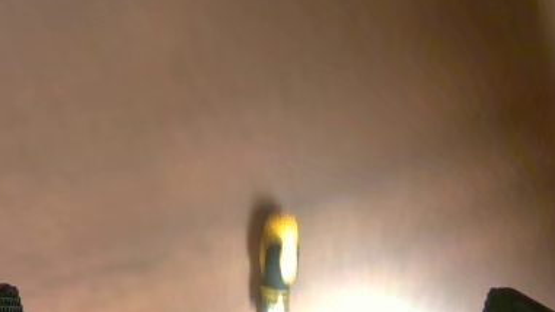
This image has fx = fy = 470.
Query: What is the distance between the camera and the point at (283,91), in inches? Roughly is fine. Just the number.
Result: 16
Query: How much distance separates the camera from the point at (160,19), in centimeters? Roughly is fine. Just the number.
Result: 39
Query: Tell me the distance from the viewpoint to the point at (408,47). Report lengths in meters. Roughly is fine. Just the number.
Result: 0.43
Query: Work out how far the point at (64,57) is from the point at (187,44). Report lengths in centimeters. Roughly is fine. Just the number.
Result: 10
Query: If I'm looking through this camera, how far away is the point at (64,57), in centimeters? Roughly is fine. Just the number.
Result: 37
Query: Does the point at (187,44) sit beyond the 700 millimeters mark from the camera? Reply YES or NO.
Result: NO
